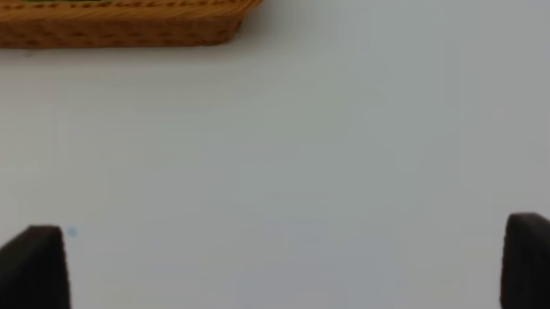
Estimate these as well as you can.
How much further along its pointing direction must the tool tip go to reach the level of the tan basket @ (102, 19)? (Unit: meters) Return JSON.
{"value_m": 0.368}
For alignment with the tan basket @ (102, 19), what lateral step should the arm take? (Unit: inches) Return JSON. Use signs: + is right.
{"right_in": -5.1}
